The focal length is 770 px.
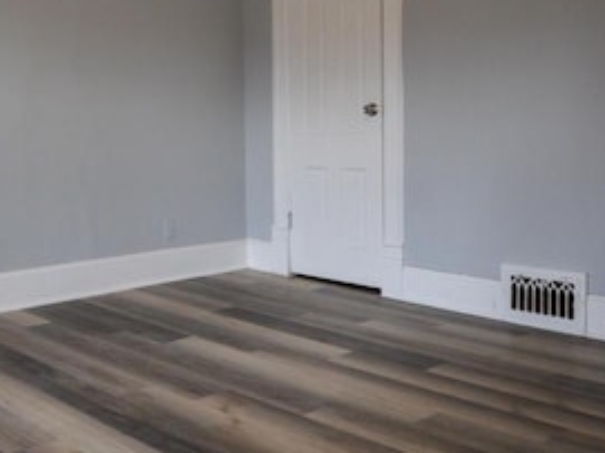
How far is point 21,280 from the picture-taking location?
3.99 m

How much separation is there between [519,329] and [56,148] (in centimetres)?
252

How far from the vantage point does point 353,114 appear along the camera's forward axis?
4.60 meters

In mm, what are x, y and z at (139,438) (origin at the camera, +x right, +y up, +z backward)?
(-518, -665, -2455)

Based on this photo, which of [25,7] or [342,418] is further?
[25,7]

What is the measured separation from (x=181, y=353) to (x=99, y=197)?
138 cm

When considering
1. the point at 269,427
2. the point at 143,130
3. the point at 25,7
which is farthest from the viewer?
the point at 143,130

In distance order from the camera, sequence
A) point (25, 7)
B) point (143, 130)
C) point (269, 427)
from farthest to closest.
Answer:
point (143, 130), point (25, 7), point (269, 427)

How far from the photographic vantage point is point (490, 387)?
3131 millimetres

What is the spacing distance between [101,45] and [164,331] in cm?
172

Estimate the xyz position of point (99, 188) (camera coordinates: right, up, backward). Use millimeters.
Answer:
(-1173, 213, -4338)

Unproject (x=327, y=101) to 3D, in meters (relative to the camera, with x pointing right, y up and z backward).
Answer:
(0.14, 0.76, -4.70)

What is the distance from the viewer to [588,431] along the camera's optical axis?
108 inches

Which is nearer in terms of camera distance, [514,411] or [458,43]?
[514,411]

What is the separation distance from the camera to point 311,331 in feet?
12.4

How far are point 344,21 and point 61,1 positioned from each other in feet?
5.42

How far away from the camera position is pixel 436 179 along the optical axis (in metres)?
4.29

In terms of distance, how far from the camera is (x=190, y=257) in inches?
193

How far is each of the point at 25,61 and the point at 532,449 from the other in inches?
116

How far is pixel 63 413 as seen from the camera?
8.58 ft

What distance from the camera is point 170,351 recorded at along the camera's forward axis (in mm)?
3373

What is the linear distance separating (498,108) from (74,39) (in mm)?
2271

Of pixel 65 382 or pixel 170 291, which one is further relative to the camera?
pixel 170 291
